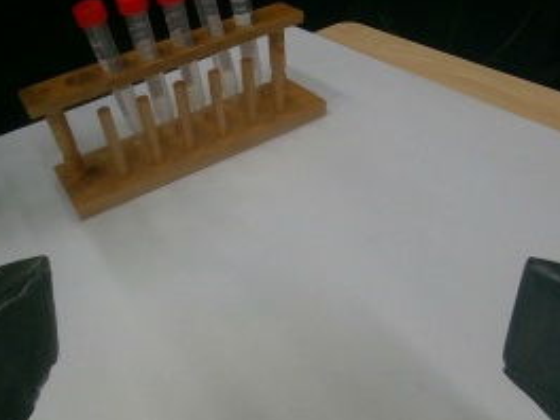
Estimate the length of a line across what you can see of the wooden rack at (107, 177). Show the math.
Actual size ≈ 20.5 cm
Edges: (63, 150), (284, 58)
Size in pixels = sqrt((284 - 63)^2 + (150 - 58)^2) = 239 px
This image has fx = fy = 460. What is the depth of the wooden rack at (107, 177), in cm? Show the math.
Distance from the camera = focal length * actual size / size in pixels = 460 * 20.5 / 239 = 39.5 cm
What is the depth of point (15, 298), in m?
0.076
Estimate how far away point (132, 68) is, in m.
0.343
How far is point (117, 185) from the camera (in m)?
0.364
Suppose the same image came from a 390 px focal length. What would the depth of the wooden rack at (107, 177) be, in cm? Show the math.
Distance from the camera = focal length * actual size / size in pixels = 390 * 20.5 / 239 = 33.5 cm
